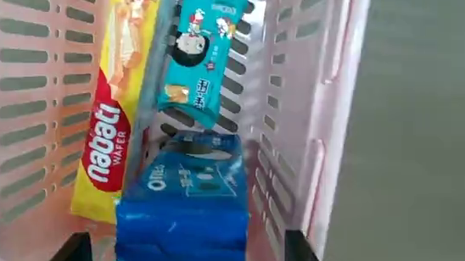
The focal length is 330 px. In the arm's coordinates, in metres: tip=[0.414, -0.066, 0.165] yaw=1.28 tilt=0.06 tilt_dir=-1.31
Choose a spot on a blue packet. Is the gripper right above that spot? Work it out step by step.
Blue packet: pixel (181, 253)
Spot straight below the gripper: (191, 233)
Offset right in the image ≈ -0.004 m
Offset up in the image ≈ -0.002 m
Image right, in the arm's axes = (cos(yaw), sin(yaw)) = (cos(1.28), sin(1.28)) = (0.287, 0.958)
Image up, in the arm's axes = (-sin(yaw), cos(yaw)) = (-0.958, 0.287)
Move = offset right × image right + offset up × image up = -0.004 × (0.287, 0.958) + (-0.002) × (-0.958, 0.287) = (0.001, -0.004) m
Target = tip + move = (0.414, -0.066) + (0.001, -0.004) = (0.415, -0.070) m
Distance to move = √(0.001² + (-0.004)²) = 0.004 m
Lined up (within 0.02 m)? 0.004 < 0.02, so yes
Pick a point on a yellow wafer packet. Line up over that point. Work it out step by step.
Yellow wafer packet: pixel (126, 118)
Spot straight below the gripper: (191, 233)
Offset right in the image ≈ -0.049 m
Offset up in the image ≈ 0.046 m
Image right, in the arm's axes = (cos(yaw), sin(yaw)) = (cos(1.28), sin(1.28)) = (0.287, 0.958)
Image up, in the arm's axes = (-sin(yaw), cos(yaw)) = (-0.958, 0.287)
Move = offset right × image right + offset up × image up = -0.049 × (0.287, 0.958) + 0.046 × (-0.958, 0.287) = (-0.058, -0.034) m
Target = tip + move = (0.414, -0.066) + (-0.058, -0.034) = (0.356, -0.100) m
Distance to move = √((-0.058)² + (-0.034)²) = 0.067 m
Lined up to begin with (within 0.02 m)? 0.067 ≥ 0.02, so no
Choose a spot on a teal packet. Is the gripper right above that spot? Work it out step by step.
Teal packet: pixel (203, 53)
Spot straight below the gripper: (191, 233)
Offset right in the image ≈ -0.003 m
Offset up in the image ≈ 0.089 m
Image right, in the arm's axes = (cos(yaw), sin(yaw)) = (cos(1.28), sin(1.28)) = (0.287, 0.958)
Image up, in the arm's axes = (-sin(yaw), cos(yaw)) = (-0.958, 0.287)
Move = offset right × image right + offset up × image up = -0.003 × (0.287, 0.958) + 0.089 × (-0.958, 0.287) = (-0.086, 0.023) m
Target = tip + move = (0.414, -0.066) + (-0.086, 0.023) = (0.328, -0.043) m
Distance to move = √((-0.086)² + 0.023²) = 0.089 m
Lined up (within 0.02 m)? 0.089 ≥ 0.02, so no
